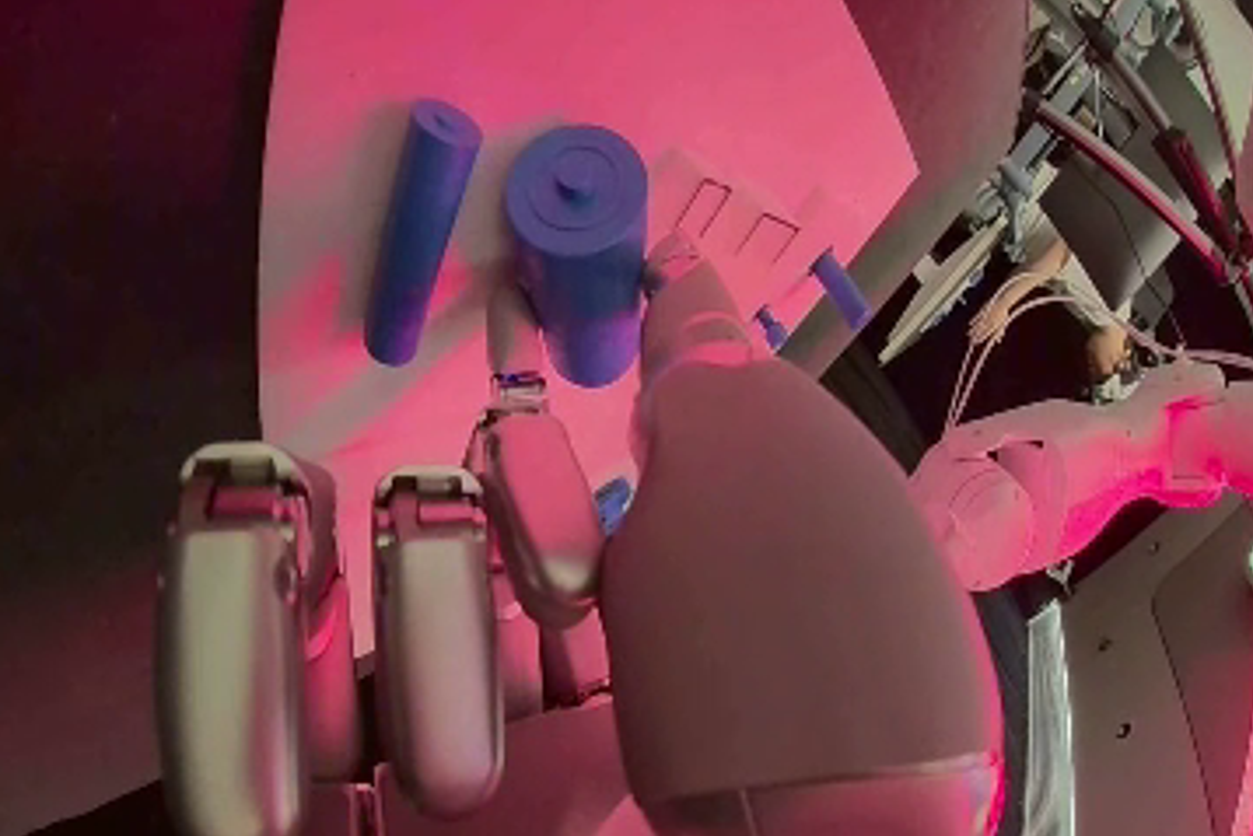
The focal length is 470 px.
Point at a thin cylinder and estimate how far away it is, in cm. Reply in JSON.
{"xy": [421, 229], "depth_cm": 8.5}
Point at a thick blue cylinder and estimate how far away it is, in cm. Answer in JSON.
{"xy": [582, 243], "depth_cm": 10.3}
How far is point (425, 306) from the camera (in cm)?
10.0
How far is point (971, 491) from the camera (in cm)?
30.8
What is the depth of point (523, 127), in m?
0.101
